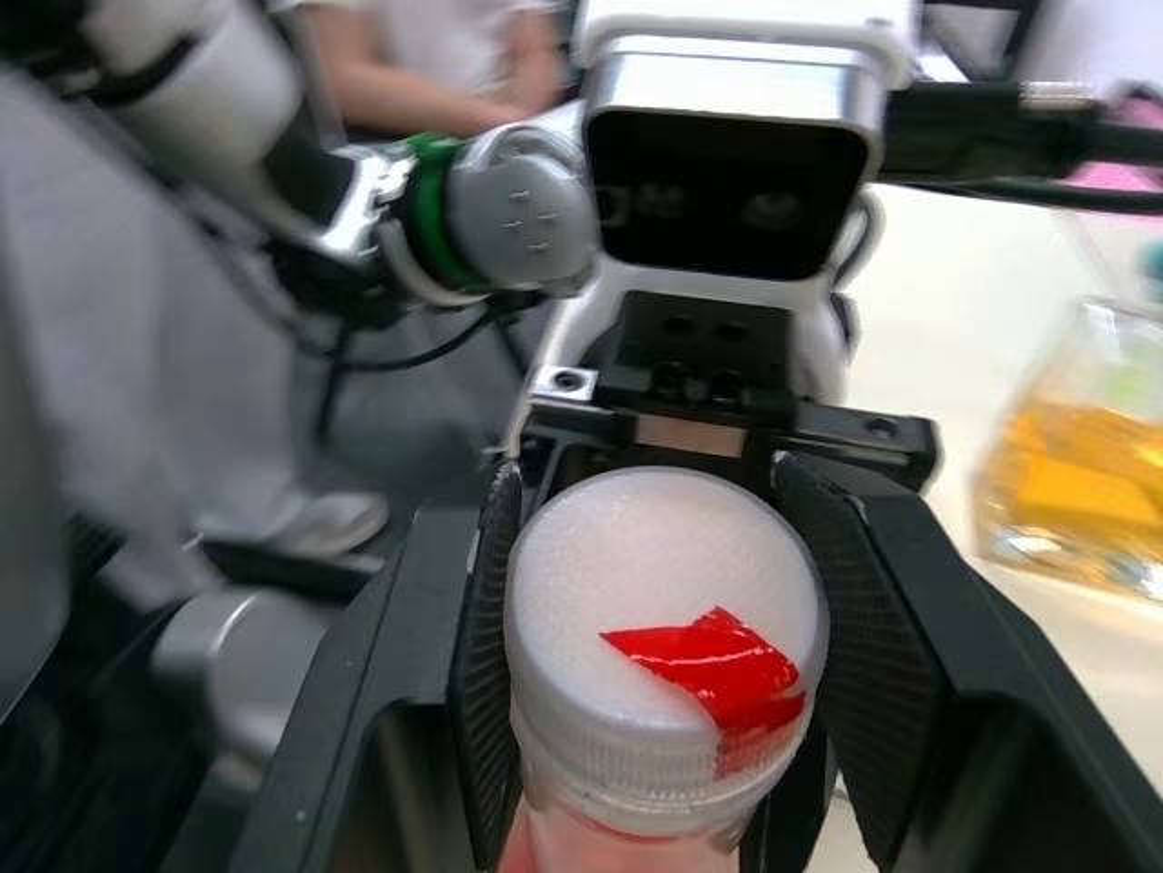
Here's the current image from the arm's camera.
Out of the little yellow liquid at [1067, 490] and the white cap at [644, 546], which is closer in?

The white cap

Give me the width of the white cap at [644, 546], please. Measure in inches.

About 1.3in

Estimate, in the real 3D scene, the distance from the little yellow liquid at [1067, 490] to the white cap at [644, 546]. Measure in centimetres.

About 28.9cm

